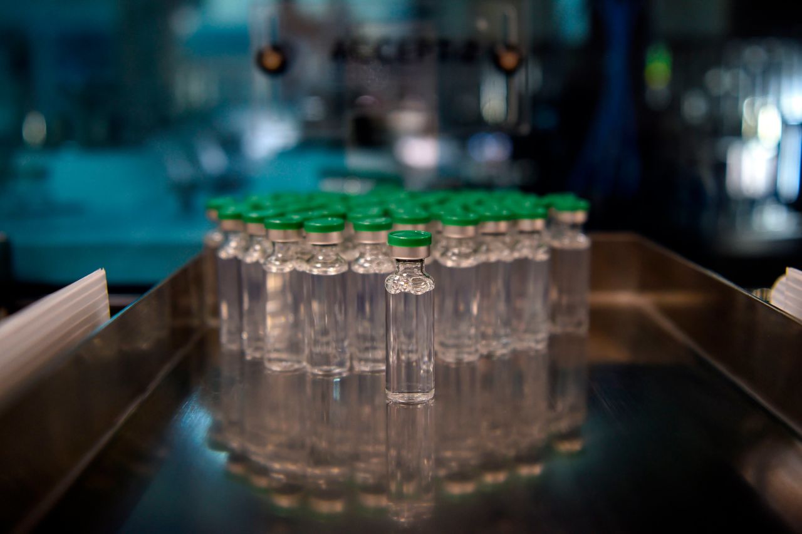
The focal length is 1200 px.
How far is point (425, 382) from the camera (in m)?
0.440
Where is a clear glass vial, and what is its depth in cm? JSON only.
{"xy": [410, 320], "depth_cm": 43.5}
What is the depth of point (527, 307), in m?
0.506
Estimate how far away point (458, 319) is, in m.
0.478
